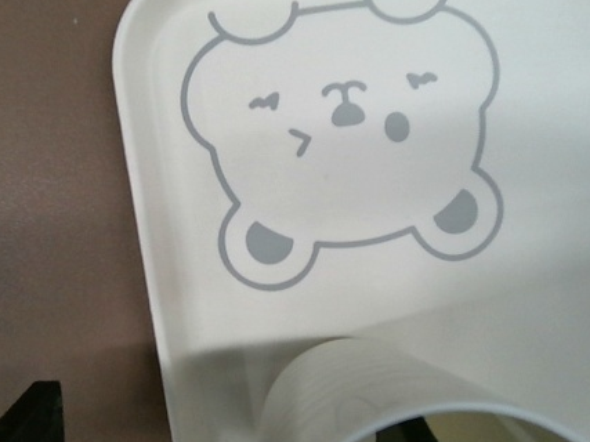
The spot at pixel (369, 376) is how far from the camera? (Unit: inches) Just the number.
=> 6.1
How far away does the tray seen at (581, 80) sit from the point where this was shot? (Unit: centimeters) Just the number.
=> 18.2
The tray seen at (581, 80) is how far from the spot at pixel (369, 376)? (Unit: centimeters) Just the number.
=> 11.9
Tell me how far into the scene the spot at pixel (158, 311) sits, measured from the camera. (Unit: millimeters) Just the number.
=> 160
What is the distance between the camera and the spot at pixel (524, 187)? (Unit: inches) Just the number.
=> 7.2
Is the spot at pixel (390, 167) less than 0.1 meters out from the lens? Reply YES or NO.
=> NO.
